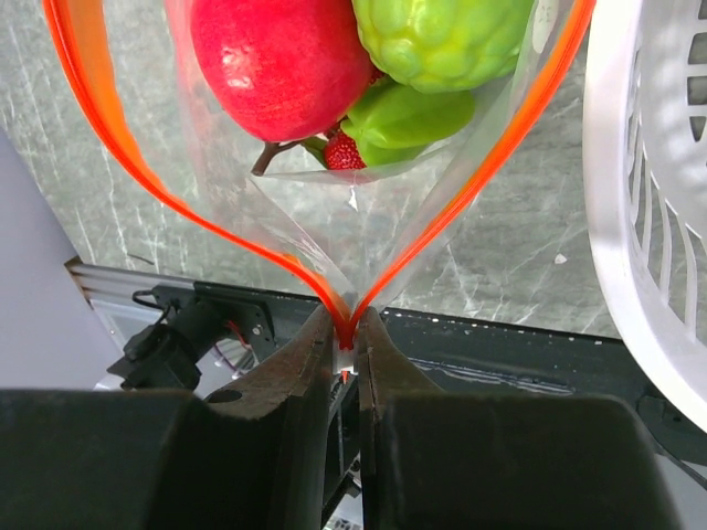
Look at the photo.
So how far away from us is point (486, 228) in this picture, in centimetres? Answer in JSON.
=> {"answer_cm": 35.1}
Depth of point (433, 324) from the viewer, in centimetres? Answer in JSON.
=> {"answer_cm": 42.9}
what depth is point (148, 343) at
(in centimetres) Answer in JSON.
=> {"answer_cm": 47.7}
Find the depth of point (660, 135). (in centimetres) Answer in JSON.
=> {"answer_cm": 25.4}
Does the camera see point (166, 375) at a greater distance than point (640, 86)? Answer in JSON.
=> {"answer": true}
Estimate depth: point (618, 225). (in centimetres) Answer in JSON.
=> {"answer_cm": 14.8}
